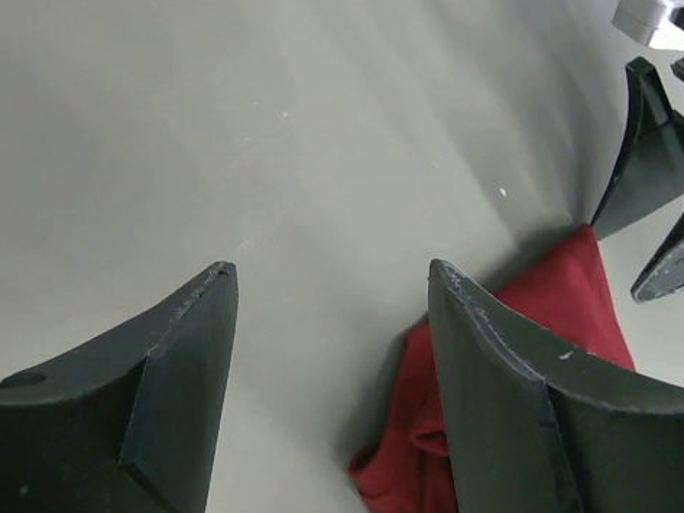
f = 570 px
In this wrist-cam shot, is the maroon cloth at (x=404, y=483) on the left or the right side of the fingers?
A) right
B) left
Answer: A
Camera-to-maroon cloth range?
A) 298 millimeters
B) 530 millimeters
Answer: A
